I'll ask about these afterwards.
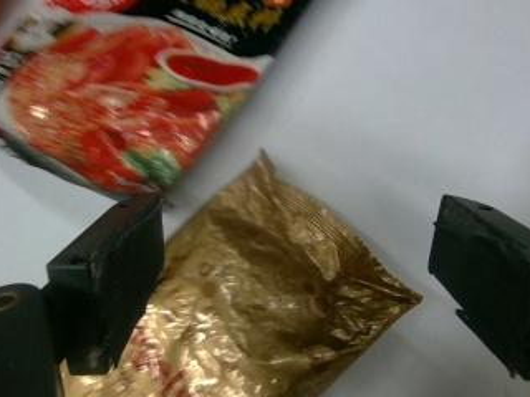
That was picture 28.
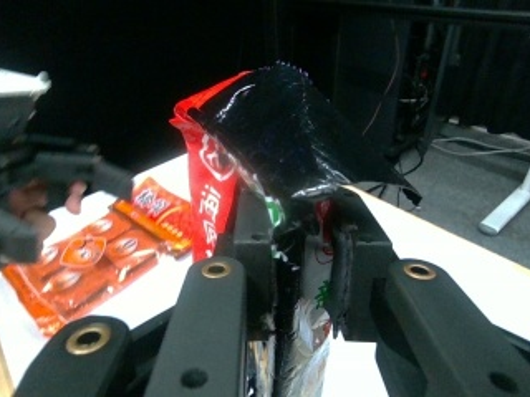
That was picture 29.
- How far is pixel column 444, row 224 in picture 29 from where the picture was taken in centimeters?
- It's 147.2cm away.
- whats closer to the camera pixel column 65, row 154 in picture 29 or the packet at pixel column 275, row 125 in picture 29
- I'd say the packet at pixel column 275, row 125 in picture 29.
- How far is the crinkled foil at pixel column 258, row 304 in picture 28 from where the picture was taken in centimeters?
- The crinkled foil at pixel column 258, row 304 in picture 28 sits about 13.6cm away.
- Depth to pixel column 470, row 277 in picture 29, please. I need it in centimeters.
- It's about 43.9cm away.
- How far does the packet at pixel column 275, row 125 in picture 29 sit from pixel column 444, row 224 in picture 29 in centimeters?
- Around 156.3cm, point to point.
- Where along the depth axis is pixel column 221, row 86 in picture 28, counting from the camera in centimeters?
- Depth: 17.5cm.
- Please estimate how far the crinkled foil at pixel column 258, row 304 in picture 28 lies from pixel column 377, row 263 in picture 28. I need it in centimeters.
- Estimated: 4.7cm.
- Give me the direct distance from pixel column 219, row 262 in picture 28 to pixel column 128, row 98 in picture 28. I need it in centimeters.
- Just about 8.7cm.
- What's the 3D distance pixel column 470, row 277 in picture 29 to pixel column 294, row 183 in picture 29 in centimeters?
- 44.3cm
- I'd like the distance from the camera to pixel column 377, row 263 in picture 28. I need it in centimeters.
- That's 13.8cm.
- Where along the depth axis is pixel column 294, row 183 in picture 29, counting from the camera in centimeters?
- Maybe 8.2cm.
